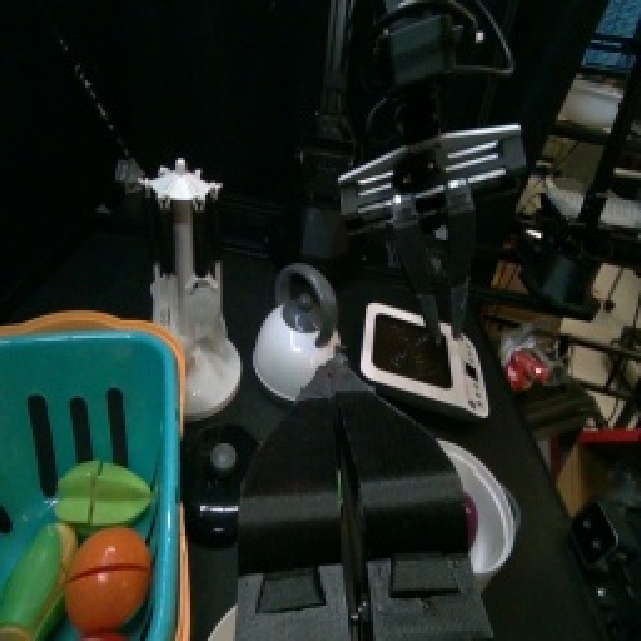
I'm trying to figure out if the spot at (229, 136) or the spot at (589, 609) is closer to the camera. Which? The spot at (589, 609).
closest to cam between the spot at (128, 141) and the spot at (314, 219)? The spot at (314, 219).
How far does the spot at (151, 141) lie from the point of view of this shot? A rough figure will do. Around 0.84 metres.
Give the depth of the spot at (179, 96) relative to the camera. A rough figure will do. Around 0.80 metres.
For this image, is the spot at (299, 36) less than 0.3 metres away from the camera? True or false? False.
Estimate how far the spot at (229, 136) lies from the spot at (314, 219) in the physical scene. A rough figure will do. Around 0.28 metres.
